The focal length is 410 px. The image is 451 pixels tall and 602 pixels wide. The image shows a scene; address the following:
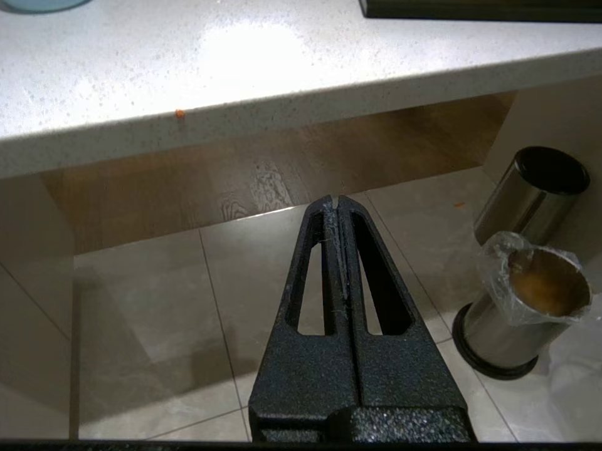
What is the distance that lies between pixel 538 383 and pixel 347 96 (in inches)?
41.84

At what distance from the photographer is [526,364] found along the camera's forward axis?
1.087m

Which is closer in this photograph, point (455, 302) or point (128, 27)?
point (128, 27)

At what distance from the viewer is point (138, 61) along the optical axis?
0.387 m

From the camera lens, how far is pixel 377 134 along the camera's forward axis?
1.801m

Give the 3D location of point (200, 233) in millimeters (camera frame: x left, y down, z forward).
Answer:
(337, 29, 1369)

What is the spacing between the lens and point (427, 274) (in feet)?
4.318

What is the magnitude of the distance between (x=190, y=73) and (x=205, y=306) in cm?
91.1

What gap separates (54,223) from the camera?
1.053m

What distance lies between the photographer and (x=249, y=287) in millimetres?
1236

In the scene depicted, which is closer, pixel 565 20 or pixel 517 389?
pixel 565 20

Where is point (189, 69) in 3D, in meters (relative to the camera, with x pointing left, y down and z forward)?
(0.104, -0.145, 0.382)

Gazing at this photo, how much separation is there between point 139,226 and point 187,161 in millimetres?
361

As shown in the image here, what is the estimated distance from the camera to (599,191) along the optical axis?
1189 millimetres

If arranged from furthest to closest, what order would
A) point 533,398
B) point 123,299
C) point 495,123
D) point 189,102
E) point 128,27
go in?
point 495,123
point 123,299
point 533,398
point 128,27
point 189,102

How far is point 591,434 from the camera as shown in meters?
0.995

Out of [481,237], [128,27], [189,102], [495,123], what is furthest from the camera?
[495,123]

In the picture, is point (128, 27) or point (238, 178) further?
point (238, 178)

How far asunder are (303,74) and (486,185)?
1.409 metres

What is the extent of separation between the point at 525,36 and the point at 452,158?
131.2cm

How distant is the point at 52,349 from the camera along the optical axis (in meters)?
0.885

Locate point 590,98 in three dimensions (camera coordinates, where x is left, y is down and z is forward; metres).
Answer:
(-0.822, -0.363, 1.163)

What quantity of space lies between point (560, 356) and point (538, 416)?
0.659ft
